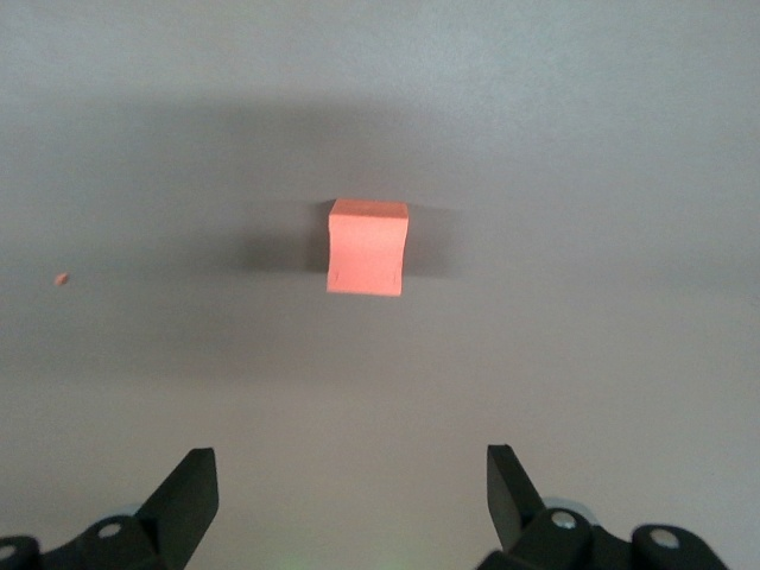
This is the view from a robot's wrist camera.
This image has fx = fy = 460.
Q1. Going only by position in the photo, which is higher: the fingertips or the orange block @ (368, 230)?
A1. The orange block @ (368, 230).

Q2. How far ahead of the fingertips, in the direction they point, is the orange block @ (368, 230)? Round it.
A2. 20 cm.

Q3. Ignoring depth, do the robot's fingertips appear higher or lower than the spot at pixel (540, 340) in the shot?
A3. Lower.

